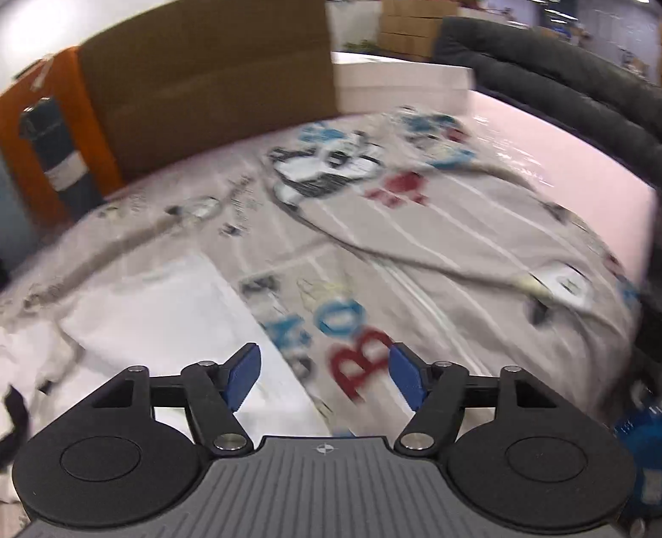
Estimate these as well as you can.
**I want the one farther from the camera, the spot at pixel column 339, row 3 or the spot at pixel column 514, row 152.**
spot at pixel column 339, row 3

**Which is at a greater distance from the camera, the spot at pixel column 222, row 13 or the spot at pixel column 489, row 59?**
spot at pixel column 489, row 59

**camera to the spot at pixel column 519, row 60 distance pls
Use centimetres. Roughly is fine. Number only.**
108

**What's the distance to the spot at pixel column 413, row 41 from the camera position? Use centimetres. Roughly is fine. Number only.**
211

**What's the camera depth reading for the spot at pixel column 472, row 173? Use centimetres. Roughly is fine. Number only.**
31

